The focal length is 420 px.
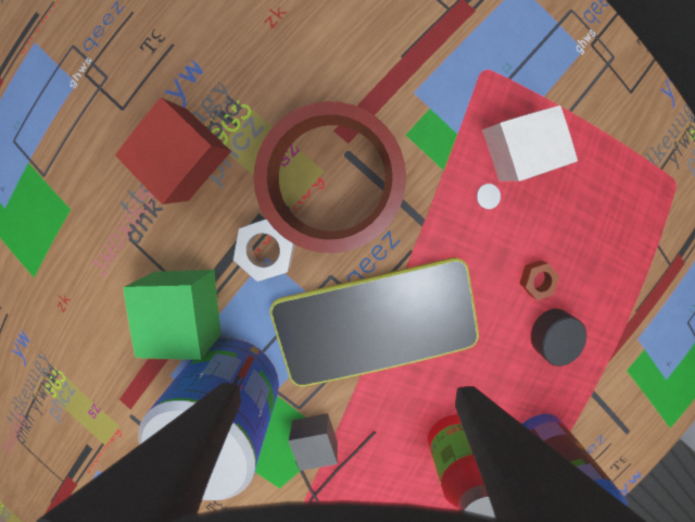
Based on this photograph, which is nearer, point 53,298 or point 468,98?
point 468,98

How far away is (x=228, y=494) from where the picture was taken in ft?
0.723

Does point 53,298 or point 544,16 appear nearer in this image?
point 544,16

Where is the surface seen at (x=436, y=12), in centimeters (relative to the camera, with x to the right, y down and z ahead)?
(6.6, -18.5, 27.4)

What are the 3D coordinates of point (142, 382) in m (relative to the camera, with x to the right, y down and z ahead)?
(-0.177, 0.105, 0.325)

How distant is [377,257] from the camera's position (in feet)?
1.006

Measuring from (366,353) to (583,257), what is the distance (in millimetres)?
192

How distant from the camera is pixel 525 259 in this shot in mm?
307

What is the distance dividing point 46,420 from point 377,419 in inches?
13.22

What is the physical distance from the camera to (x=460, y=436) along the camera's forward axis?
0.298 meters

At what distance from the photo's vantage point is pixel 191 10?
0.889 ft

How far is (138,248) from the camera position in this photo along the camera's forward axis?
0.998 feet

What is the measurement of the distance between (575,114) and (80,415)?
0.513 metres

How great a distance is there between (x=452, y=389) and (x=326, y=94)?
24.9cm

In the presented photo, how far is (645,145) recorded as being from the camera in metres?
0.291

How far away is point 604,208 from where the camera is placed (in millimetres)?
300

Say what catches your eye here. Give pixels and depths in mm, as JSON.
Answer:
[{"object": "coin", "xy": [488, 196], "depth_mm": 296}, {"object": "cube", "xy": [173, 314], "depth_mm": 261}, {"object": "bottle", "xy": [457, 467], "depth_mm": 266}, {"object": "phone", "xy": [376, 322], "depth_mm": 306}, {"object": "nut", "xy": [255, 263], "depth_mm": 292}, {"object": "can", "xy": [249, 420], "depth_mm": 232}]
